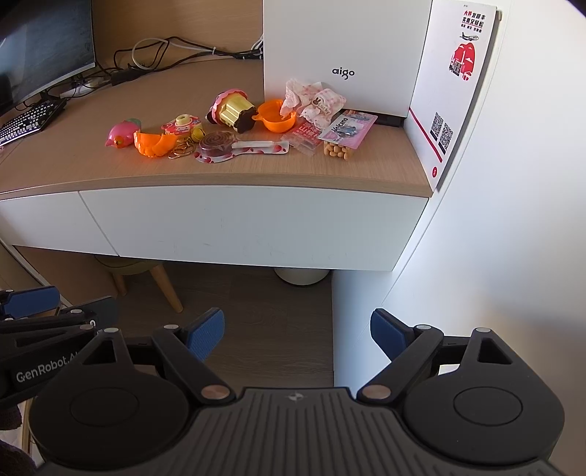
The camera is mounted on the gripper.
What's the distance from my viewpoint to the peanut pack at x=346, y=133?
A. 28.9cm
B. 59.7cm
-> A
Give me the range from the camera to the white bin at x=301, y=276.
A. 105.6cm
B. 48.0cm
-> A
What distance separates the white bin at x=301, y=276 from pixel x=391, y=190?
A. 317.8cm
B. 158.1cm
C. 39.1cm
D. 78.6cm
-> D
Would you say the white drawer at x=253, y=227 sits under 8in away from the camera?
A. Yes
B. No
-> B
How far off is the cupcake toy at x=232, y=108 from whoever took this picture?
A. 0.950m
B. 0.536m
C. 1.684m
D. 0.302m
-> D
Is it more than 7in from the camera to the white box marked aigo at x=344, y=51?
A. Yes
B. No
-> A
